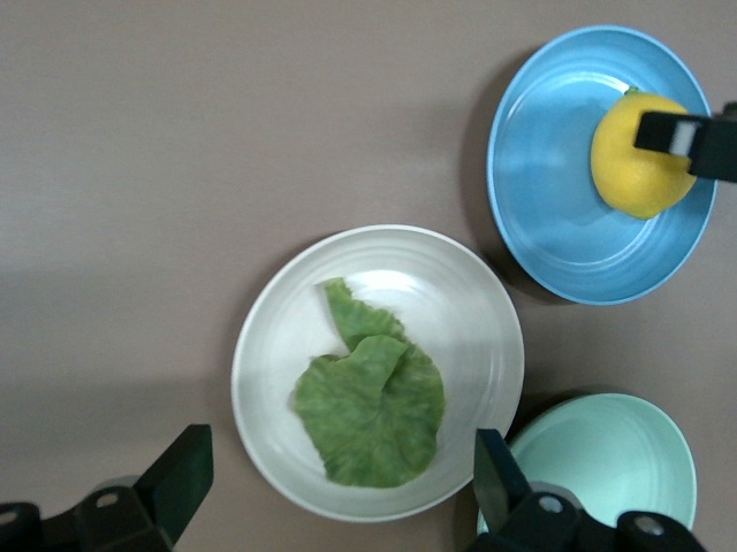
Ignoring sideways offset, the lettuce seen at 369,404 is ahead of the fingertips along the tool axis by 13cm.
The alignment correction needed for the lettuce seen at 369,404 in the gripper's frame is 1cm to the right and 3cm down.
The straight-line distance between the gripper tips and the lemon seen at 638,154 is 27cm.
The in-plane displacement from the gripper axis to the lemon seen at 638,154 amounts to 19cm to the right and 13cm up.
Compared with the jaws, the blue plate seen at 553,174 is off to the right.
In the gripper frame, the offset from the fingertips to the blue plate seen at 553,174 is 15cm to the right, 13cm up and 18cm forward.
